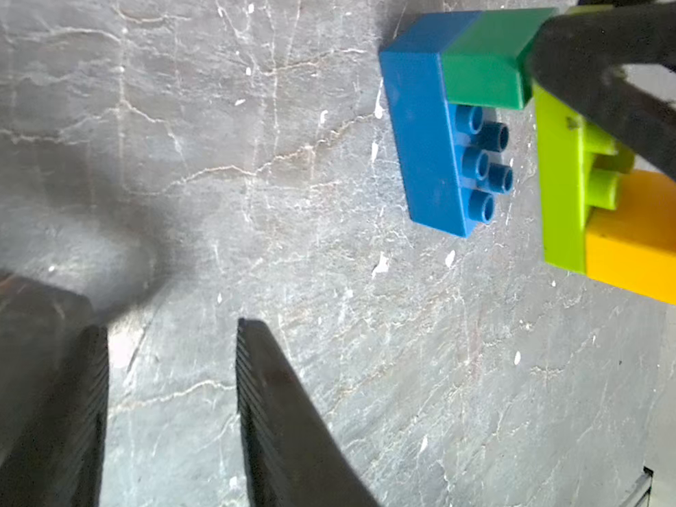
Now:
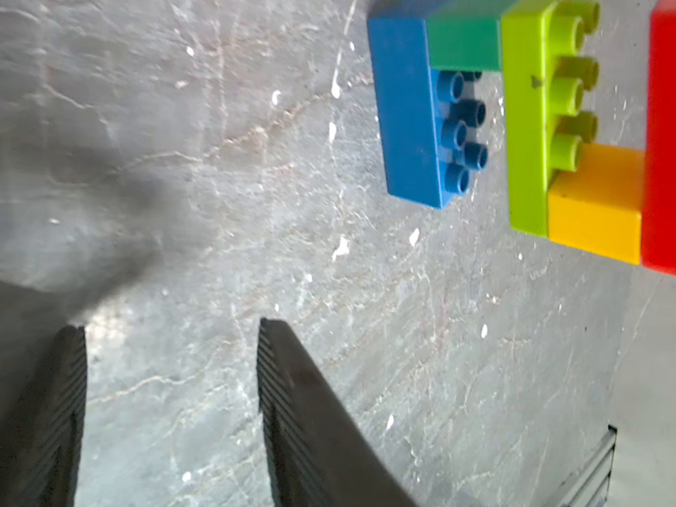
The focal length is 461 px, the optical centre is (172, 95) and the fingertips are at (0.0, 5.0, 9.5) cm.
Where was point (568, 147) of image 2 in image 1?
[607, 185]
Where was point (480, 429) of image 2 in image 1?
[513, 459]
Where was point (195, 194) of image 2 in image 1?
[249, 206]
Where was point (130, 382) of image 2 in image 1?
[186, 384]
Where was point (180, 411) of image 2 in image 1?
[229, 416]
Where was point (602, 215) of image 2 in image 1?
[644, 258]
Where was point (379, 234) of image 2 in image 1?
[416, 253]
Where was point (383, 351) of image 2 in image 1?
[419, 371]
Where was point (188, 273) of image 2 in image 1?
[240, 282]
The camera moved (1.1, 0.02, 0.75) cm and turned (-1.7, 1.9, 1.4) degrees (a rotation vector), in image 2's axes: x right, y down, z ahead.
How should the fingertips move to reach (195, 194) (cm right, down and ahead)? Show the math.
In image 1: (249, 206)
Lens distortion: small
Without the rotation = (249, 206) rotated by (1.7, -1.9, -1.4) degrees = (235, 189)
Disparity in x = 235 - 195 = 40 px
Pixels from centre = 235 - 172 = 63 px
Depth = (focal length * move right - pixels from centre * move ahead) / disparity = (461 * 1.1 - 63 * 0.75) / 40 = (507.1 - 47.25) / 40 = 459.85 / 40 = 11.5 cm
Right of the camera: about 0.6 cm
Down from the camera: about 2.3 cm
Offset = (right, down, depth) - fingertips = (0.6, 2.3, 11.5) - (0.0, 5.0, 9.5) = (0.6, -2.7, 2.0) cm
Between the fingers? no
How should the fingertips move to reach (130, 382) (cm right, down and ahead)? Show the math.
In image 1: (186, 384)
Lens distortion: small
Without the rotation = (186, 384) rotated by (1.7, -1.9, -1.4) degrees = (177, 365)
Disparity in x = 177 - 130 = 47 px
Pixels from centre = 177 - 172 = 5 px
Depth = (focal length * move right - pixels from centre * move ahead) / disparity = (461 * 1.1 - 5 * 0.75) / 47 = (507.1 - 3.75) / 47 = 503.35 / 47 = 10.7 cm
Right of the camera: about -1.0 cm
Down from the camera: about 6.3 cm
Offset = (right, down, depth) - fingertips = (-1.0, 6.3, 10.7) - (0.0, 5.0, 9.5) = (-1.0, 1.3, 1.2) cm
Between the fingers? maybe
